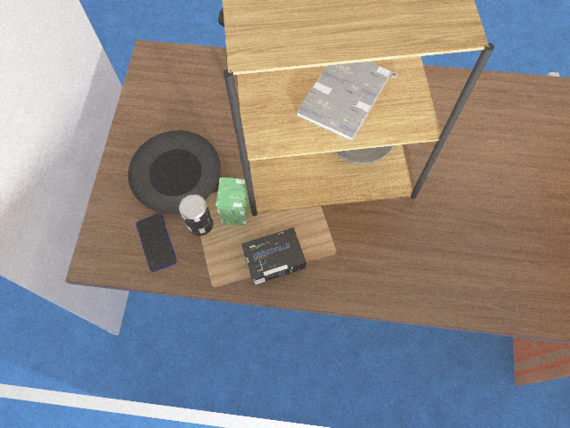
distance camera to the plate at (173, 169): 1.41 metres.
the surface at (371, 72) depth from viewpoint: 1.15 metres.
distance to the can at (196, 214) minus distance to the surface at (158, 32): -1.45 metres.
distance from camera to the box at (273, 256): 1.25 metres.
